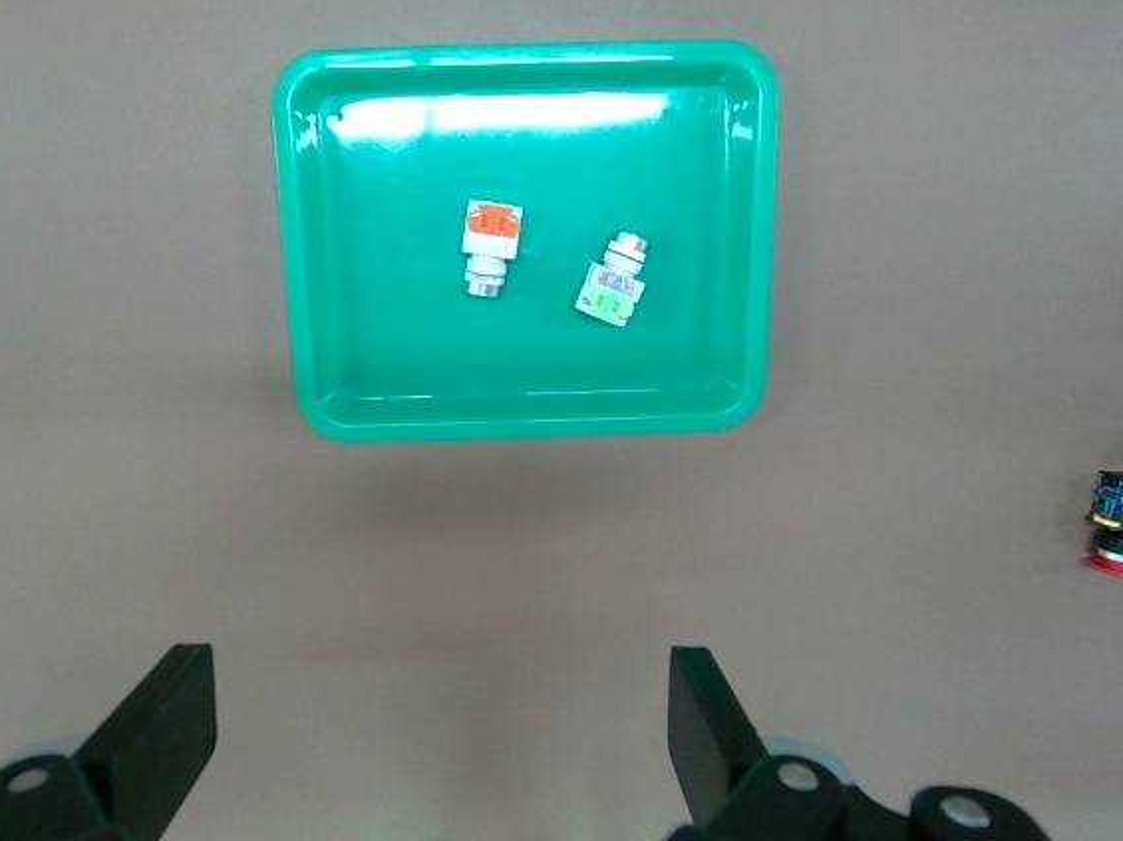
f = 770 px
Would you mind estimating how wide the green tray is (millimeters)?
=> 331mm.
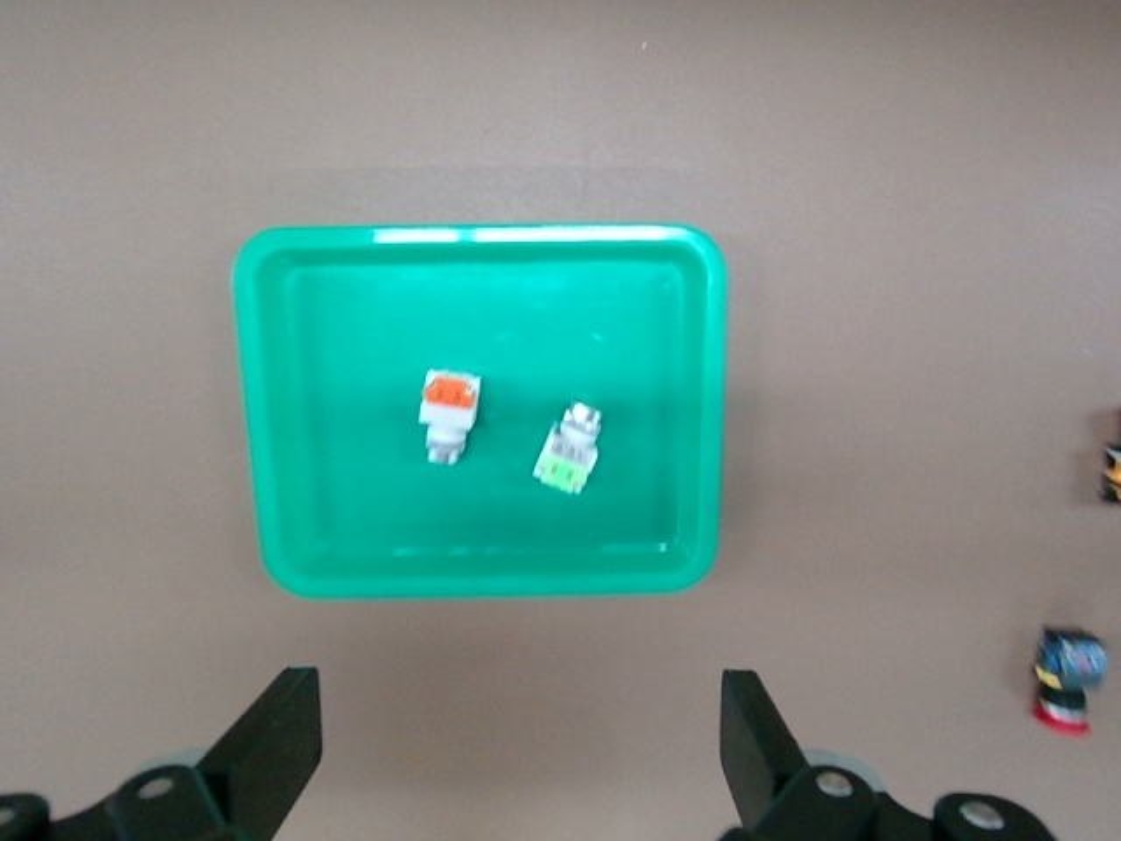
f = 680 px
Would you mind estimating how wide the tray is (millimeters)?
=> 332mm.
